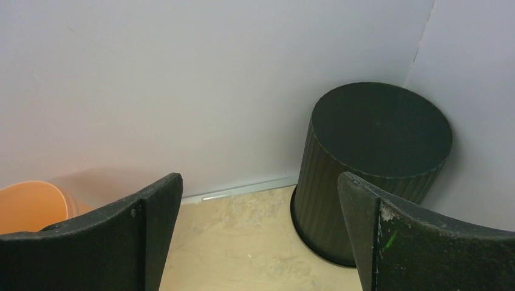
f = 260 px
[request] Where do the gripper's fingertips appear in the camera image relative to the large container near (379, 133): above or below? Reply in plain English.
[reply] The gripper's fingertips appear below the large container near (379, 133) in the camera image.
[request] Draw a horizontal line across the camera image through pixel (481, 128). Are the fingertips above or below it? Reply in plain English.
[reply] The fingertips appear below pixel (481, 128) in the camera image.
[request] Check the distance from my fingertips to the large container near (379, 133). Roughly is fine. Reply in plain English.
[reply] The Euclidean distance from the gripper fingertips to the large container near (379, 133) is 254 mm.
